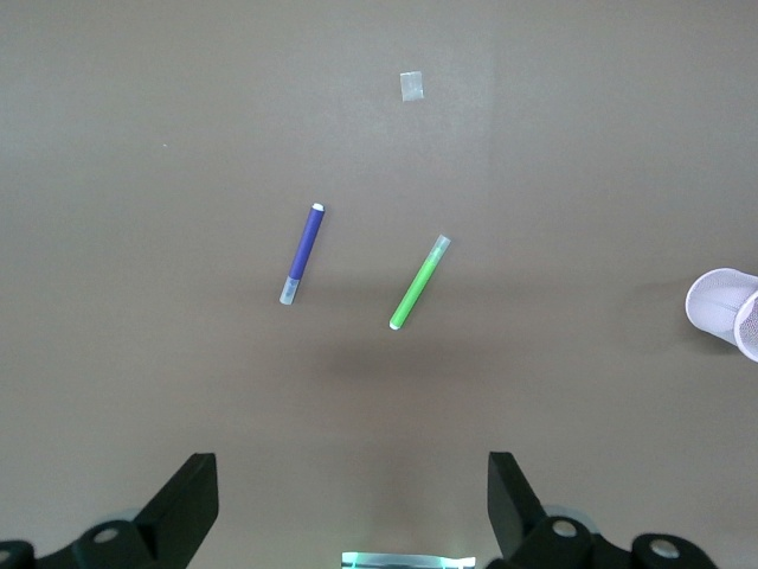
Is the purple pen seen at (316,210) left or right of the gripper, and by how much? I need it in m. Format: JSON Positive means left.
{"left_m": 0.07}
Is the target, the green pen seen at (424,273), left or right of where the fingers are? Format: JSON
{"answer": "right"}
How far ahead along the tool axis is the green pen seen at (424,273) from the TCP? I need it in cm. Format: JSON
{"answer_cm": 40}
